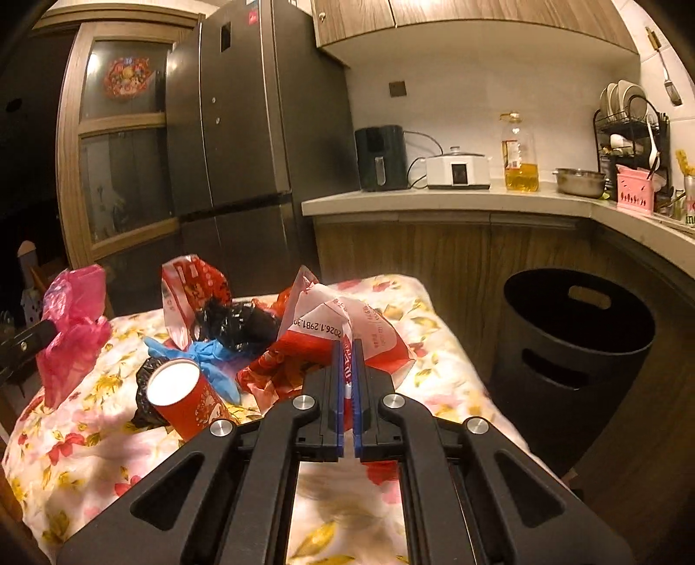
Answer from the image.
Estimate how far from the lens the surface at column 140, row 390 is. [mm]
199 millimeters.
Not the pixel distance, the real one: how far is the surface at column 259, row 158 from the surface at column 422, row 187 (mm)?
702 millimeters.
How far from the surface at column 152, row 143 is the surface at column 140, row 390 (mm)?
1414 millimeters.
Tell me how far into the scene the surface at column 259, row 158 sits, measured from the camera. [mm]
798 millimeters.
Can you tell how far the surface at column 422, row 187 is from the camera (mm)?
1106 millimeters.
